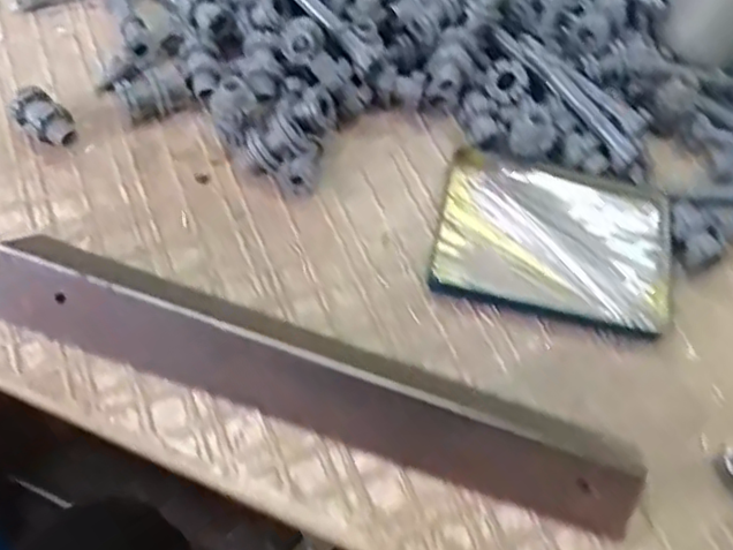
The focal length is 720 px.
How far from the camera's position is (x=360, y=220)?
0.40 meters

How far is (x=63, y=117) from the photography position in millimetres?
394

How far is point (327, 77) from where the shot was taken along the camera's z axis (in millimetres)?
423

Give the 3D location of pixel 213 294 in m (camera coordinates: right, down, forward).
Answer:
(-0.078, 0.010, 0.366)

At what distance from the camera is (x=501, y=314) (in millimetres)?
379

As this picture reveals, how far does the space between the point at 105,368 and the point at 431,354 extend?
0.16m

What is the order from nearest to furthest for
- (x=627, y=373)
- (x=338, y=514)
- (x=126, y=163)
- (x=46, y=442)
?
(x=338, y=514) < (x=627, y=373) < (x=126, y=163) < (x=46, y=442)

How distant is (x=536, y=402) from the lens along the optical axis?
1.160ft

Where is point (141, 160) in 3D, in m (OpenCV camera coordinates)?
(-0.129, -0.065, 0.408)

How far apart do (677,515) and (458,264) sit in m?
0.16

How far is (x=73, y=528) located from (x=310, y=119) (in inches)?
18.39

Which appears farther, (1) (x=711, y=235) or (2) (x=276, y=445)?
(1) (x=711, y=235)

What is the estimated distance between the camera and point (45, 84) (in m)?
0.43

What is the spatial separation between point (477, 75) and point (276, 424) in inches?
9.32

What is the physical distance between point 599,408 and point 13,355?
0.29 meters

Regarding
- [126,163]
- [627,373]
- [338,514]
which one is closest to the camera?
[338,514]

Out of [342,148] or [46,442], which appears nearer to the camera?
[342,148]

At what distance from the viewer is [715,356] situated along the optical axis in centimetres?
37.6

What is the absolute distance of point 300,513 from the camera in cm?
31.9

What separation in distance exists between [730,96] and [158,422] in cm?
40.0

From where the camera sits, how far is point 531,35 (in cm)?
45.0

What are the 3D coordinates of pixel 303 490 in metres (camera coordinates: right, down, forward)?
(-0.028, 0.097, 0.321)

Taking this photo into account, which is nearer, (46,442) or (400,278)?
(400,278)
